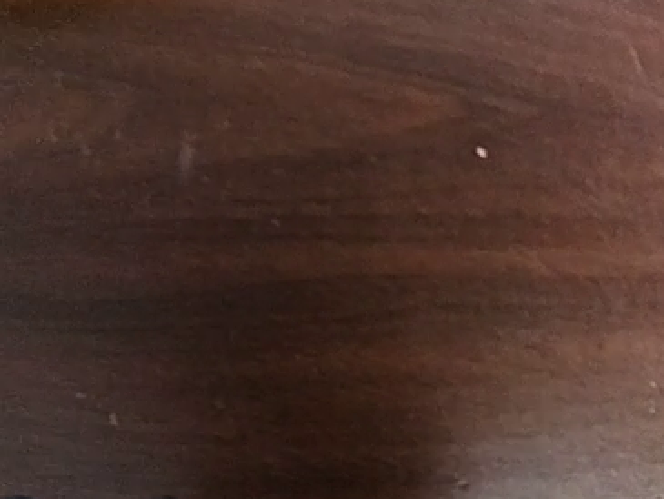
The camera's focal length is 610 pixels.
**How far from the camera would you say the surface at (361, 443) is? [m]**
0.126

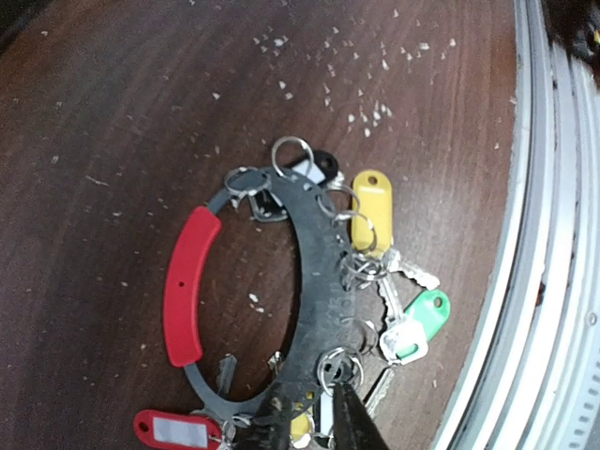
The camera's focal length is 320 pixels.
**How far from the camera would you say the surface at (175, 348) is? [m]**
0.140

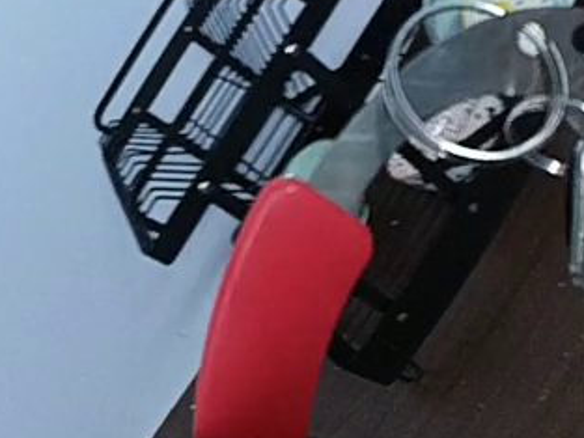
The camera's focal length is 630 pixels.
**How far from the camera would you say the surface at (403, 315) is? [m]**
0.457

